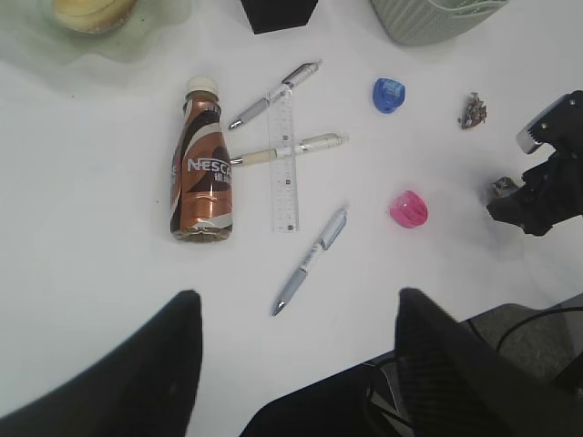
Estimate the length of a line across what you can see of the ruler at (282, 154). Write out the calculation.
Physical size ~ 16.5 cm
Opposite edges: (280, 88), (286, 232)
Size in pixels = sqrt((286 - 280)**2 + (232 - 88)**2) = 144 px
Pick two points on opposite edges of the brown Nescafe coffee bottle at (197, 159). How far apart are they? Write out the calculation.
Physical size ~ 5.0 cm
Opposite edges: (174, 159), (229, 159)
Size in pixels = 229 - 174 = 55 px
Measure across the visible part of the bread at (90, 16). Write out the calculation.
Physical size ~ 7.1 cm
Opposite edges: (55, 16), (127, 16)
Size in pixels = 127 - 55 = 72 px
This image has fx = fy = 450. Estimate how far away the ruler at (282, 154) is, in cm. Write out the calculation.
Distance = focal length * physical size / size in pixels = 450 * 16.5 / 144 = 51.6 cm
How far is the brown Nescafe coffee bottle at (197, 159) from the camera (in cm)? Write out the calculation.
Distance = focal length * physical size / size in pixels = 450 * 5.0 / 55 = 40.9 cm
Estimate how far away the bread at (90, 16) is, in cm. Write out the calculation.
Distance = focal length * physical size / size in pixels = 450 * 7.1 / 72 = 44.4 cm
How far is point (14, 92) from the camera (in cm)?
43.4
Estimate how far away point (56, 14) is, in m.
0.41
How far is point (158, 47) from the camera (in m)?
0.49
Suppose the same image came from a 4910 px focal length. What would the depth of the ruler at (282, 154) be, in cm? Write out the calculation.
Distance = focal length * physical size / size in pixels = 4910 * 16.5 / 144 = 562.6 cm
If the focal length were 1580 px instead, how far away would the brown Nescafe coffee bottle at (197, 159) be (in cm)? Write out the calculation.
Distance = focal length * physical size / size in pixels = 1580 * 5.0 / 55 = 143.6 cm
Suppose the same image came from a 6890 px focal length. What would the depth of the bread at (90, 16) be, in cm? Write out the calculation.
Distance = focal length * physical size / size in pixels = 6890 * 7.1 / 72 = 679.4 cm
